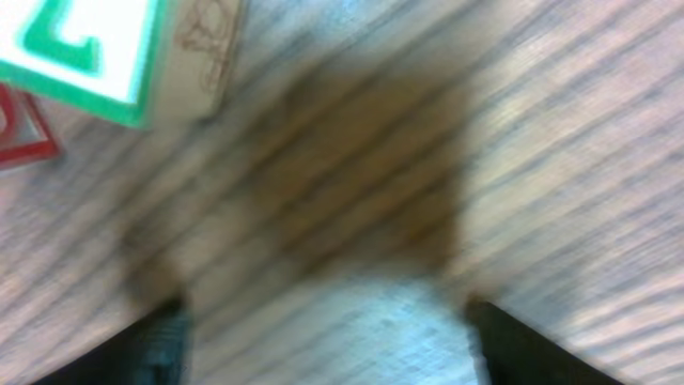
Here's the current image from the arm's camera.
- How long is a straight line from the fingertips to the green-faced cube in cm? Leave out the unit.
= 8.1
